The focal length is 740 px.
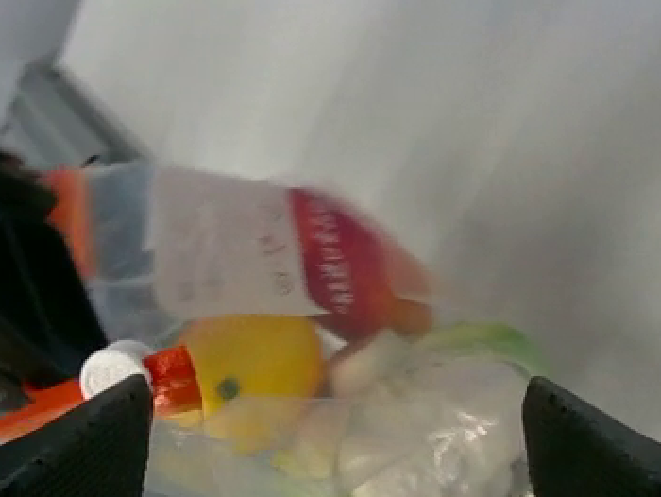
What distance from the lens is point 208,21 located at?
0.57 meters

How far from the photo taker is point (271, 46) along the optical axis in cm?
52.2

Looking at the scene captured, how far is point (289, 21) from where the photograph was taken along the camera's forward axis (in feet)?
1.68

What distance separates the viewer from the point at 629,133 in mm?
353

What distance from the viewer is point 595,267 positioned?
0.36 meters

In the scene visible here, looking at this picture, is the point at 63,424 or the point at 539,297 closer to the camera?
the point at 63,424

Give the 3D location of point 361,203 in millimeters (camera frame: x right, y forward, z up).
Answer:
(19, 454, 27)

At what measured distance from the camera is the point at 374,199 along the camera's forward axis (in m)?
0.45

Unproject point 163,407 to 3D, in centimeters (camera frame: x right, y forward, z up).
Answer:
(-4.3, 18.9, -4.1)

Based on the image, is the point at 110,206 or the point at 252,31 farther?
the point at 252,31

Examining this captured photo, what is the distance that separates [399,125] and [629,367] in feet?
0.63

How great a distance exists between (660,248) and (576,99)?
0.09 metres

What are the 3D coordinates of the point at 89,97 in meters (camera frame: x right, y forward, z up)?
(-0.215, 0.672, 0.134)

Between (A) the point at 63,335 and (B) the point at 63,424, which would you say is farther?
(A) the point at 63,335

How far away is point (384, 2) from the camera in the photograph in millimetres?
462

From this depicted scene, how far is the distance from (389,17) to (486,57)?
76 millimetres

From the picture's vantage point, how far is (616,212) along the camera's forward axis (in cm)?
35.3

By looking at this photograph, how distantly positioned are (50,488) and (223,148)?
0.46 m

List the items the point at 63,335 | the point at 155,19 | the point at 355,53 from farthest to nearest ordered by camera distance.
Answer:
the point at 155,19, the point at 355,53, the point at 63,335

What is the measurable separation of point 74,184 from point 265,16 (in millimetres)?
307

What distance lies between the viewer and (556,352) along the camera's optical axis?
0.36 metres

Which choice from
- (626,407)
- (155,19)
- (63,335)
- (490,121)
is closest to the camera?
(63,335)

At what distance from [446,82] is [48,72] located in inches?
18.07
